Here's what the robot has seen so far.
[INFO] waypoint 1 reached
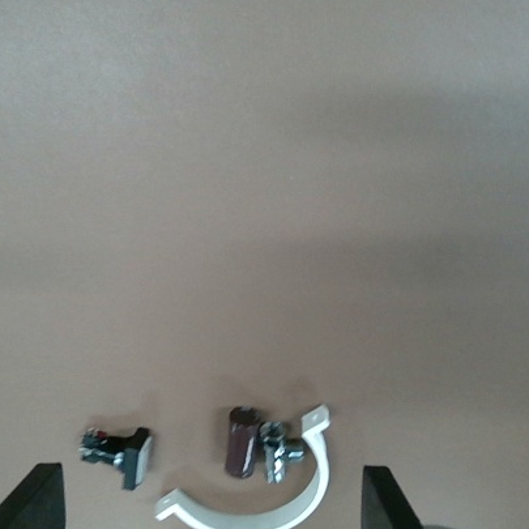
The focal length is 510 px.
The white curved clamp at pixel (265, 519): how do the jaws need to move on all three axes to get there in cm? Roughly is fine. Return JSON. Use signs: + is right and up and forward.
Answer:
{"right_cm": 3, "up_cm": -19, "forward_cm": 33}
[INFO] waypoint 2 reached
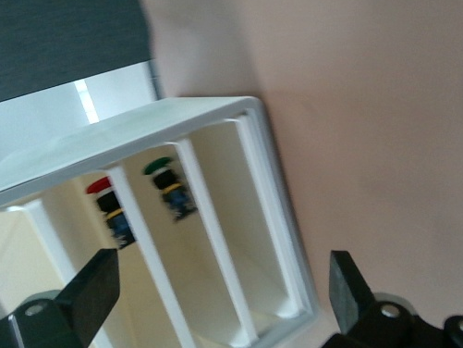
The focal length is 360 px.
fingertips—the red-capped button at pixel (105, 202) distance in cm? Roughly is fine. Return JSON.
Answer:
{"answer_cm": 26}
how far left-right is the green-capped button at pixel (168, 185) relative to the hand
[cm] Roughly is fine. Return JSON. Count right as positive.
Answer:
{"right_cm": -9}
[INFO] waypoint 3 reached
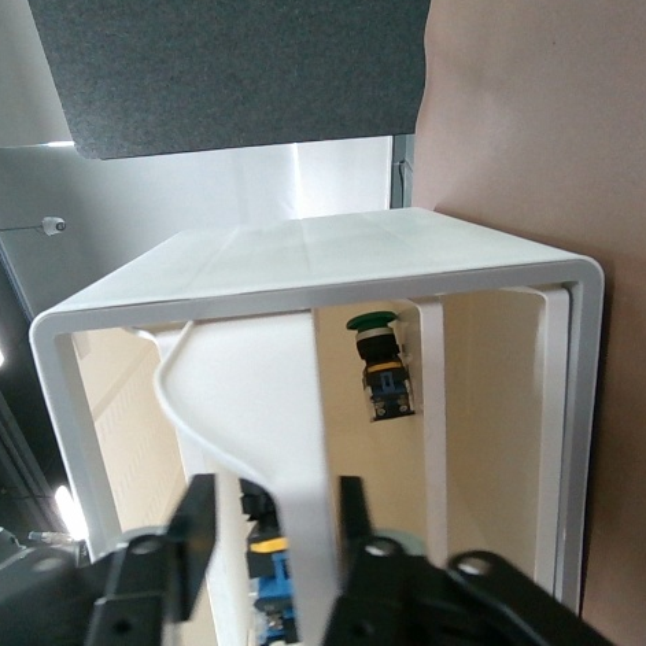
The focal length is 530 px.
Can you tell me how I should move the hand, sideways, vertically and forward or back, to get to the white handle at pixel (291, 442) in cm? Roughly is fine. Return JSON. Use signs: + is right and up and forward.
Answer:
{"right_cm": 1, "up_cm": 3, "forward_cm": 0}
